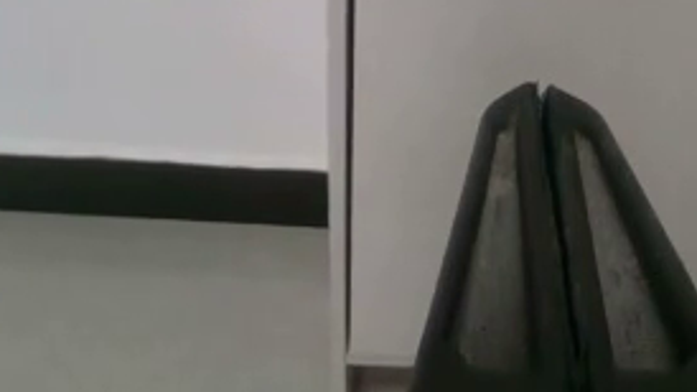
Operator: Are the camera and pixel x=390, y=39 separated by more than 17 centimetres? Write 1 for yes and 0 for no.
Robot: 1
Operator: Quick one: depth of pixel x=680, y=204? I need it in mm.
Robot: 412 millimetres
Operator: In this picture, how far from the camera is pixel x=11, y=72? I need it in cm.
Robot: 70.7 centimetres
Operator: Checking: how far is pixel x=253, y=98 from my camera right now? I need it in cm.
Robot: 70.4 centimetres
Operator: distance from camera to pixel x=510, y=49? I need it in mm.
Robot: 349 millimetres
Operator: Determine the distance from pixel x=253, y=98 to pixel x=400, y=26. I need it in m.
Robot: 0.373 metres
